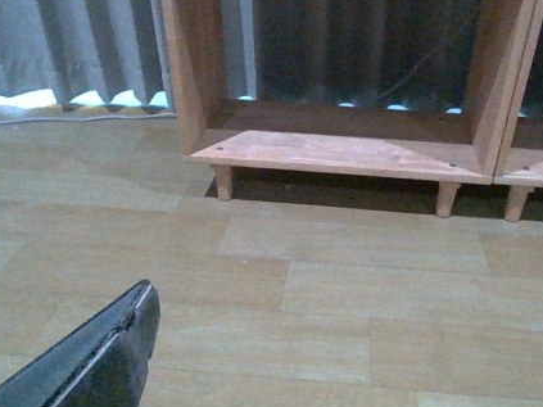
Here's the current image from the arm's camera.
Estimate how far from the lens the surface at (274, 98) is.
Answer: approximately 124.2 centimeters
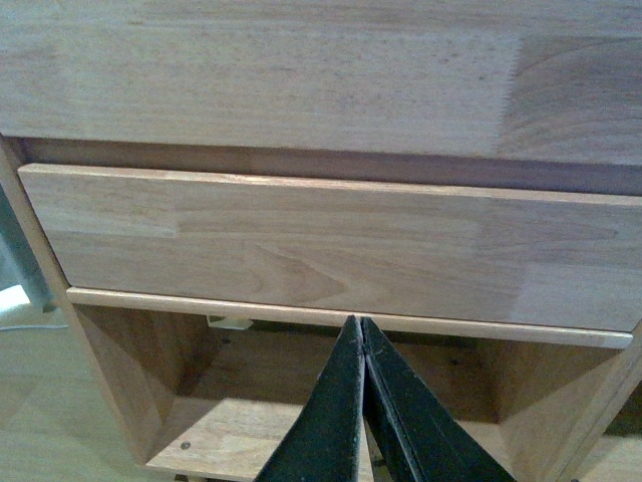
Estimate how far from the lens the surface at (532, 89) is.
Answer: approximately 23.6 centimeters
